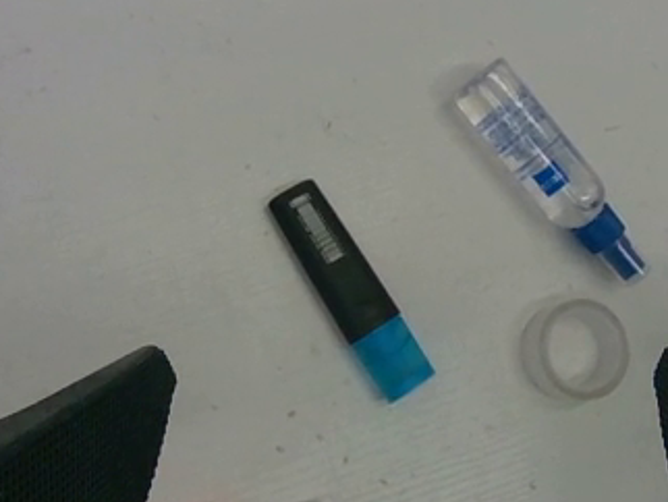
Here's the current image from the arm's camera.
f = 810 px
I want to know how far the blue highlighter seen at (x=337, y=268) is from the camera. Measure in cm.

35.7

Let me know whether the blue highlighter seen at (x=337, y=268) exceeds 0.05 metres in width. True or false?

False

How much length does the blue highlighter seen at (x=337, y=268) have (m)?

0.104

